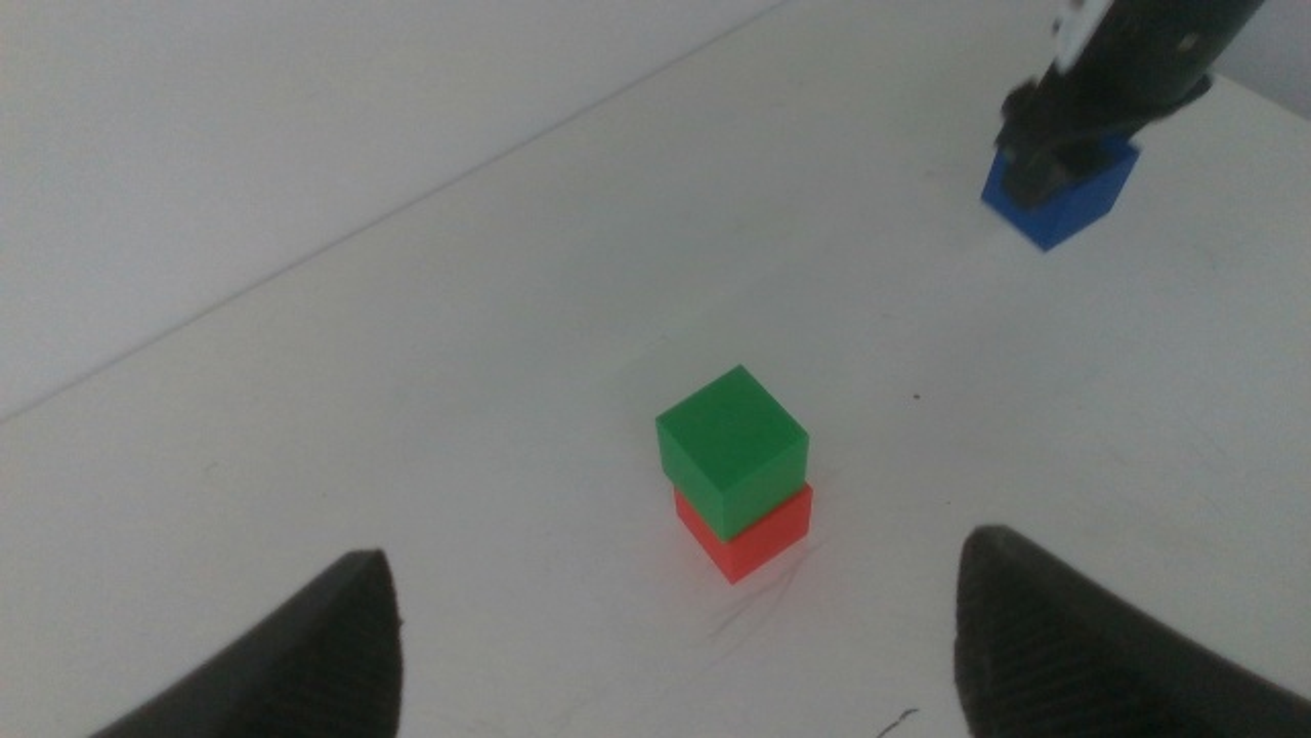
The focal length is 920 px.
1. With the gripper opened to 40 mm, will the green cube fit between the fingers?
no
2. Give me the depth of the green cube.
about 407 mm
